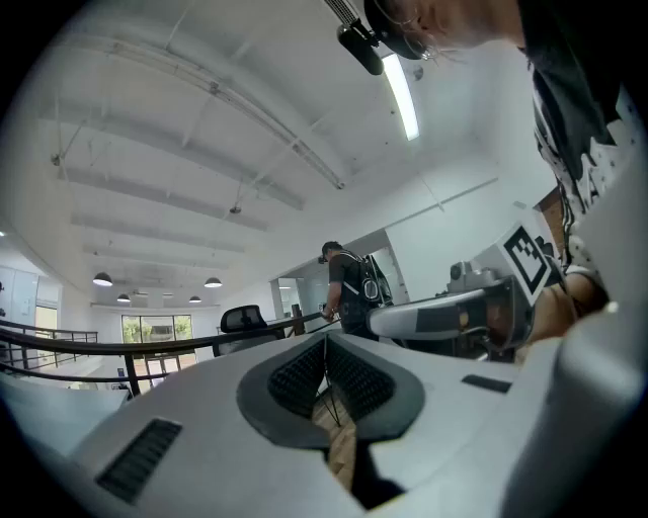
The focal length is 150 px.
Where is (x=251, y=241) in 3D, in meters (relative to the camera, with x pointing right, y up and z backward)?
(-2.284, 0.462, -4.687)

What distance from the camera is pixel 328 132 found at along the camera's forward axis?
1992 millimetres

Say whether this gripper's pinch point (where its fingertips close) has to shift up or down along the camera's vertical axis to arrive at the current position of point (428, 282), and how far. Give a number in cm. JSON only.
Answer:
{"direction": "down", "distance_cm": 38.0}

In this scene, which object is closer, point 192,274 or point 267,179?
point 267,179

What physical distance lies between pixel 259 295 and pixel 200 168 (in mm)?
3796

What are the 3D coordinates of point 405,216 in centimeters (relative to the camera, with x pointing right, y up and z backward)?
(143.9, 68.2, -239.1)

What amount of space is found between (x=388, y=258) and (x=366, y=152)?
2914mm

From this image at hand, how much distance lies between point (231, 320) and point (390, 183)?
10.223ft

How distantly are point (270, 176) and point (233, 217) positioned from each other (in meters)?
1.582

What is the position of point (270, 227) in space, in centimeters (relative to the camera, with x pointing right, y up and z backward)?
(-152.6, 85.0, -439.0)

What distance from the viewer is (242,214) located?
3607mm

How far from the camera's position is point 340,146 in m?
2.288

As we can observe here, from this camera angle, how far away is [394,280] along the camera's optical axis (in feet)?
13.254

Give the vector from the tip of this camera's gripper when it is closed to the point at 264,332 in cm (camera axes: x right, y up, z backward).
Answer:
(-39.9, -47.5, -83.4)

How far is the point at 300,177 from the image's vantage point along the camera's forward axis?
115.72 inches

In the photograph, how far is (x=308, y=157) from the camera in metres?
2.243

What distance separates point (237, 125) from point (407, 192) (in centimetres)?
294.4

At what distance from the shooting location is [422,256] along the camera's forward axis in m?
2.209

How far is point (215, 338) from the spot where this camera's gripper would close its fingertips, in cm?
122.3

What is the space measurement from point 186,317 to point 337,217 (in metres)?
6.859

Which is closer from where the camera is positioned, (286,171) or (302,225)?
(286,171)

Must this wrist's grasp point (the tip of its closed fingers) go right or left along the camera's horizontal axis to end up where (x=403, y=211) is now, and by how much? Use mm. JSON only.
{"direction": "right", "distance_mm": 1412}

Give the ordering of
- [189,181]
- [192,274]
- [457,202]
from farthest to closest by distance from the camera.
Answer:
[192,274] > [189,181] > [457,202]

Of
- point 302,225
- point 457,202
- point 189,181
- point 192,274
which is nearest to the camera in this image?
point 457,202

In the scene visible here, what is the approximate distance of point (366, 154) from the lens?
251.1 cm

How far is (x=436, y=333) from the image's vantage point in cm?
9.0
